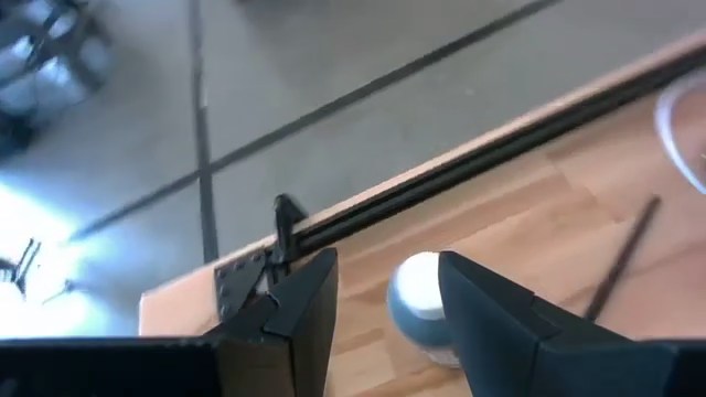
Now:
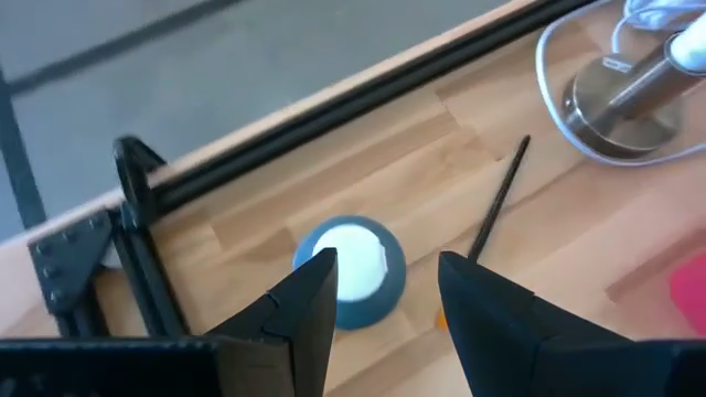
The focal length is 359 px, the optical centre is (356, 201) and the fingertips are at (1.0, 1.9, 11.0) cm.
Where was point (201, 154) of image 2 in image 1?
[333, 210]
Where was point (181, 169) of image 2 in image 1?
[317, 221]
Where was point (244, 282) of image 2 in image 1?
[355, 319]
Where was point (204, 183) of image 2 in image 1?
[333, 233]
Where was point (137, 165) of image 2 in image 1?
[288, 217]
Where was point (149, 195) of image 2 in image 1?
[292, 240]
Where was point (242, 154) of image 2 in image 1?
[364, 211]
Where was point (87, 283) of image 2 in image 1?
[244, 302]
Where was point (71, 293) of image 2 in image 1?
[234, 308]
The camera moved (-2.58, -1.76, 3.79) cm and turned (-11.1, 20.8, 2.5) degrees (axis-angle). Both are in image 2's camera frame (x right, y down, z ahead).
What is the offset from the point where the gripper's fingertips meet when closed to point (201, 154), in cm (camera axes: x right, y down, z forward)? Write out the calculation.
In image 1: (333, 210)
Lens distortion: small
Corrected for the turn = (333, 210) rotated by (11.1, -20.8, -2.5) degrees = (190, 141)
Parallax in y = 141 − 154 = -13 px
Pixels from centre = 141 − 201 = -60 px
Depth = (focal length × move down − pixels from centre × move ahead) / parallax = (359 × (-1.76) − (-60) × 3.79) / (-13) = (-631.84 − (-227.4)) / (-13) = -404.44 / (-13) = 31.1 cm
Right of the camera = (x − centre x) × depth / focal length = (201 − 356) × 31.1 / 359 = -13.4 cm
Down from the camera = (y − centre y) × depth / focal length = (154 − 201) × 31.1 / 359 = -4.1 cm
From the fingertips = (right, down, depth) − fingertips = (-13.4, -4.1, 31.1) − (1.0, 1.9, 11.0) = (-14.4, -6.0, 20.1) cm
Between the fingers? no
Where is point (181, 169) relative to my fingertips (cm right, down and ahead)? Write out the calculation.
In image 1: (317, 221)
Lens distortion: small
Corrected for the turn = (317, 221) rotated by (11.1, -20.8, -2.5) degrees = (171, 154)
Parallax in y = 154 − 169 = -15 px
Pixels from centre = 154 − 201 = -47 px
Depth = (focal length × move down − pixels from centre × move ahead) / parallax = (359 × (-1.76) − (-47) × 3.79) / (-15) = (-631.84 − (-178.13)) / (-15) = -453.71 / (-15) = 30.2 cm
Right of the camera ≈ -14.9 cm
Down from the camera ≈ -2.8 cm
From the fingertips = (right, down, depth) − fingertips = (-14.9, -2.8, 30.2) − (1.0, 1.9, 11.0) = (-15.9, -4.7, 19.2) cm
Between the fingers? no
